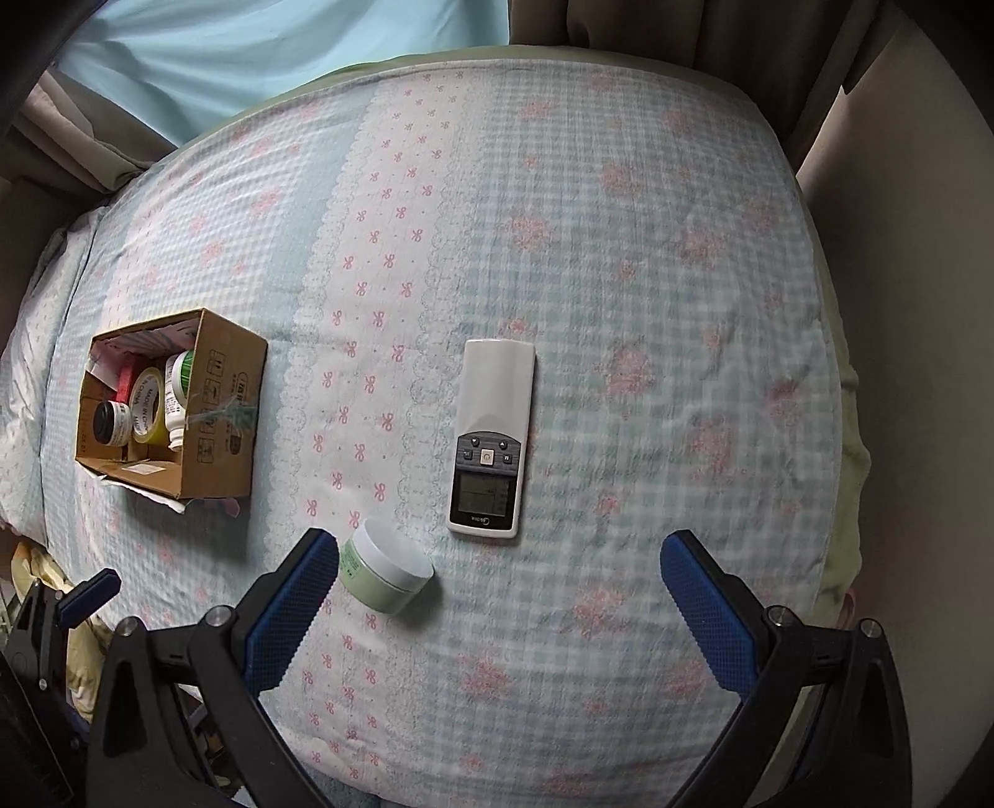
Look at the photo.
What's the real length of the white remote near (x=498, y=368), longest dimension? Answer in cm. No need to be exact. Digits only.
16
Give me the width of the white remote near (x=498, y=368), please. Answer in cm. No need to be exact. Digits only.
6
